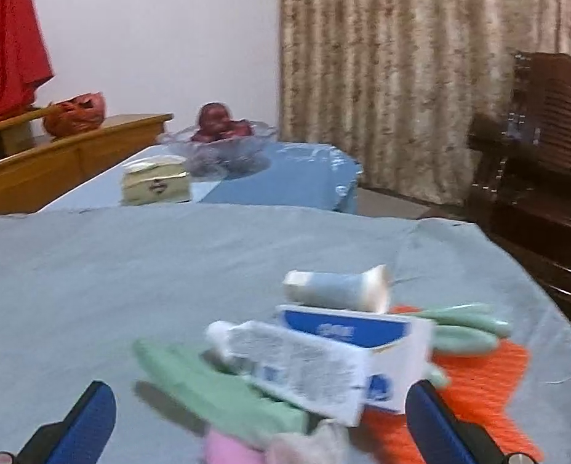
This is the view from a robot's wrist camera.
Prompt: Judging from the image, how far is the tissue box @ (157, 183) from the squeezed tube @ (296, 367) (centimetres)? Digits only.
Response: 47.6

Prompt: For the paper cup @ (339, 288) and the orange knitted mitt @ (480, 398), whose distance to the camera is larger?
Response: paper cup

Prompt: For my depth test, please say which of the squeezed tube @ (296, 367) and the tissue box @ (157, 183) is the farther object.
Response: tissue box

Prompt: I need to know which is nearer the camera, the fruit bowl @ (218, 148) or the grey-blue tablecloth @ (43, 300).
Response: grey-blue tablecloth

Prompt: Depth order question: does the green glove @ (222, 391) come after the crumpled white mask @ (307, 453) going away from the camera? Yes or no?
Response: Yes

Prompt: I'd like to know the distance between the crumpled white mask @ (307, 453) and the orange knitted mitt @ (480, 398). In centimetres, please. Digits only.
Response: 11.7

